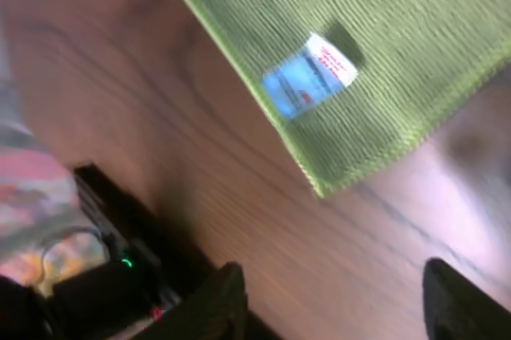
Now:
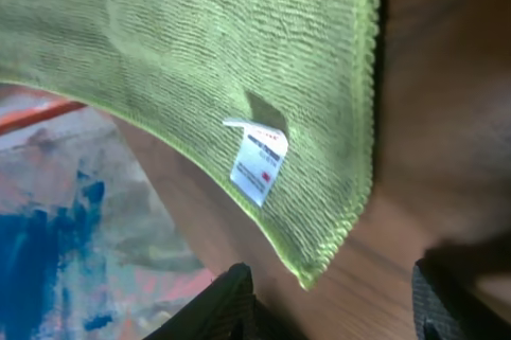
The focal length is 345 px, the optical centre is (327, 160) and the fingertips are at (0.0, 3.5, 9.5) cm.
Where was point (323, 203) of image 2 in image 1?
[362, 141]
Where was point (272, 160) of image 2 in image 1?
[322, 90]
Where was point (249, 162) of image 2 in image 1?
[294, 79]
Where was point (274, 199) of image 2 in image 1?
[306, 119]
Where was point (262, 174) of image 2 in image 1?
[303, 94]
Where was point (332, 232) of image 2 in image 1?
[363, 162]
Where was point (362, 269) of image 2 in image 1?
[343, 200]
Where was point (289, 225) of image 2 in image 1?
[317, 143]
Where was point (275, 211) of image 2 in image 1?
[304, 128]
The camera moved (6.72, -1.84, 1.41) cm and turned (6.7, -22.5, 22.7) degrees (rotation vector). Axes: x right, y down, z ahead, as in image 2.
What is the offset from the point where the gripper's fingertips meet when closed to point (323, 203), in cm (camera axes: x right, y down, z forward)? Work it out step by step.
In image 1: (362, 141)
Lens distortion: small
Corrected for the turn = (362, 141) rotated by (-6.7, 22.5, -22.7) degrees = (505, 138)
Shift in x = 505 - 323 = 182 px
Pixels from centre = 505 - 327 = 178 px
Depth = (focal length * move right - pixels from centre * move ahead) / shift = (345 * 6.72 - 178 * 1.41) / 182 = (2318.4 - 250.98) / 182 = 2067.42 / 182 = 11.4 cm
Right of the camera = (x - centre x) * depth / focal length = (323 - 327) * 11.4 / 345 = -0.1 cm
Down from the camera = (y - centre y) * depth / focal length = (203 - 160) * 11.4 / 345 = 1.4 cm
Offset = (right, down, depth) - fingertips = (-0.1, 1.4, 11.4) - (0.0, 3.5, 9.5) = (-0.1, -2.1, 1.9) cm
Would the fingertips close on that exact spot? no
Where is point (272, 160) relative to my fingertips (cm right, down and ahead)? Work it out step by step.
In image 1: (322, 90)
Lens distortion: small
Corrected for the turn = (322, 90) rotated by (-6.7, 22.5, -22.7) degrees = (438, 108)
Shift in x = 438 - 272 = 166 px
Pixels from centre = 438 - 327 = 111 px
Depth = (focal length * move right - pixels from centre * move ahead) / shift = (345 * 6.72 - 111 * 1.41) / 166 = (2318.4 - 156.51) / 166 = 2161.89 / 166 = 13.0 cm
Right of the camera = (x - centre x) * depth / focal length = (272 - 327) * 13.0 / 345 = -2.1 cm
Down from the camera = (y - centre y) * depth / focal length = (160 - 160) * 13.0 / 345 = 0.0 cm
Offset = (right, down, depth) - fingertips = (-2.1, 0.0, 13.0) - (0.0, 3.5, 9.5) = (-2.1, -3.5, 3.5) cm
Would the fingertips close on that exact spot? no
